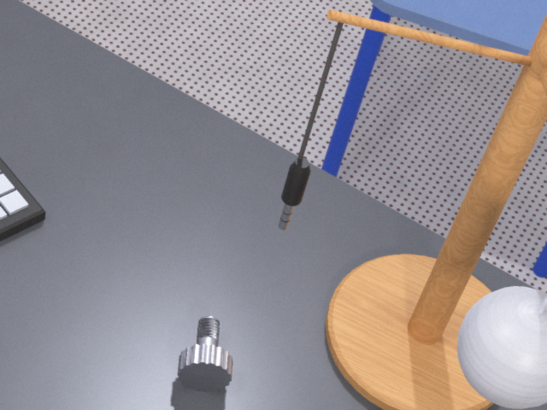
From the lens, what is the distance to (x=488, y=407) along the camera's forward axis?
3.431ft

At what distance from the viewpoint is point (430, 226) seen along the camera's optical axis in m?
2.352

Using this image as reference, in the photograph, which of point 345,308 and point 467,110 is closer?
point 345,308

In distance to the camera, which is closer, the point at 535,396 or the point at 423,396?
the point at 535,396

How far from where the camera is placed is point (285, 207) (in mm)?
905

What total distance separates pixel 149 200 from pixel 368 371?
8.83 inches

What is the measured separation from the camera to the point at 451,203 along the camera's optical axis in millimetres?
2393

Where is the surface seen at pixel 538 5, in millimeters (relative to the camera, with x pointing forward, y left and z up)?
(2040, -379, 286)

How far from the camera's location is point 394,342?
1.056 metres

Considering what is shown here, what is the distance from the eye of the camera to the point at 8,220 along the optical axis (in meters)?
1.062

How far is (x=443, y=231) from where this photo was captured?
2.350 m

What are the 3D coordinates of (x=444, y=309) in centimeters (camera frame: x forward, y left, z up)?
(102.5, -12.3, -7.5)

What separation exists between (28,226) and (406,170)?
1.410 meters

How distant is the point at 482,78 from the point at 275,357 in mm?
1640

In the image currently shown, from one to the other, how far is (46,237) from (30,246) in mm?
15

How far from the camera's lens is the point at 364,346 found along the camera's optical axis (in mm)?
1049

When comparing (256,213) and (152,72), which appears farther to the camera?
(152,72)
